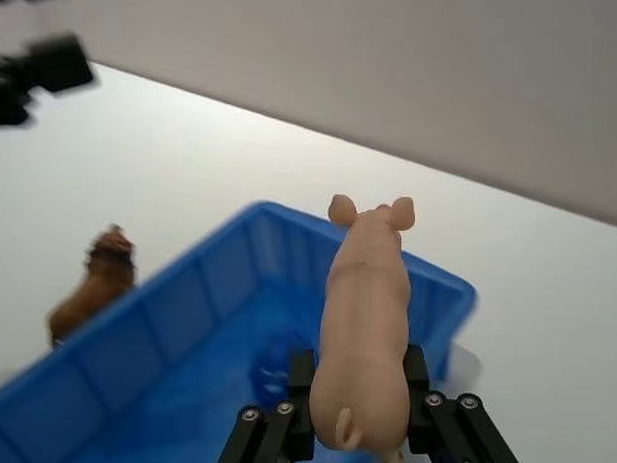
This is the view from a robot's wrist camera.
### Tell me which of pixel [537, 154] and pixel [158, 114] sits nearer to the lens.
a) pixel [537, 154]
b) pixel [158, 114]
a

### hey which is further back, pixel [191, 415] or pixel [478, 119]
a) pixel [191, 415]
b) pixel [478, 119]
b

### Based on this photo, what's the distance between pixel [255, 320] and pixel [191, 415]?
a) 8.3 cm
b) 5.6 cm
a

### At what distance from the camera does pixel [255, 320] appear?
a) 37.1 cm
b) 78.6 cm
a

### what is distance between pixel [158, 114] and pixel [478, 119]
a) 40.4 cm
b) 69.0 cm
a

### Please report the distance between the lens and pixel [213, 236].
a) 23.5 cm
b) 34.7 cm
b

